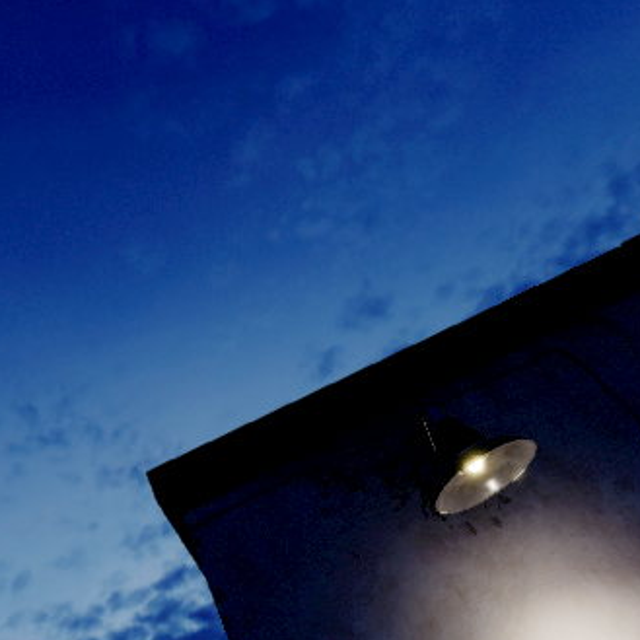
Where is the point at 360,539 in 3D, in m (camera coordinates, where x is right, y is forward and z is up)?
(0.16, 2.97, -1.02)

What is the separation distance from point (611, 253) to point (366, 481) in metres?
2.00

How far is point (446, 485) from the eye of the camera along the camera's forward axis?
246cm

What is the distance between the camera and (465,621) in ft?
8.98

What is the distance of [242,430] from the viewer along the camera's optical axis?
328cm

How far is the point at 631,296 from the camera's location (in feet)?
12.4

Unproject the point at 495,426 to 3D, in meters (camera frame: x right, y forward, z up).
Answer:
(0.84, 3.31, -0.54)

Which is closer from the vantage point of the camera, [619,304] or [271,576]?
[271,576]

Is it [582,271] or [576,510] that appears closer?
[576,510]

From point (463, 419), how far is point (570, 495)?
57 centimetres

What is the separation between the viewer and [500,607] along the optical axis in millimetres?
2767

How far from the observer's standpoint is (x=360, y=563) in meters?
2.90

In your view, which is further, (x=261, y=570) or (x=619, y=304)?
(x=619, y=304)

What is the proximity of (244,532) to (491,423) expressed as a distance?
1.35 metres

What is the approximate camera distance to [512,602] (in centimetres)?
278

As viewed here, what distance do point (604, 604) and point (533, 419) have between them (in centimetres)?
87

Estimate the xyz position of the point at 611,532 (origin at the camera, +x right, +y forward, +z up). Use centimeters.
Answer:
(123, 295, -92)

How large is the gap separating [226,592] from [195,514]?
0.41 meters

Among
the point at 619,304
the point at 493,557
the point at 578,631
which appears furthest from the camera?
the point at 619,304

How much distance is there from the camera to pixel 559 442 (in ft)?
10.6

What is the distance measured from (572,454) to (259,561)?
1570 millimetres

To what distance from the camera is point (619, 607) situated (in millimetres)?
2755

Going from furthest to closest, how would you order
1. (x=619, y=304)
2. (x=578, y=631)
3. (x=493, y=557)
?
(x=619, y=304) → (x=493, y=557) → (x=578, y=631)
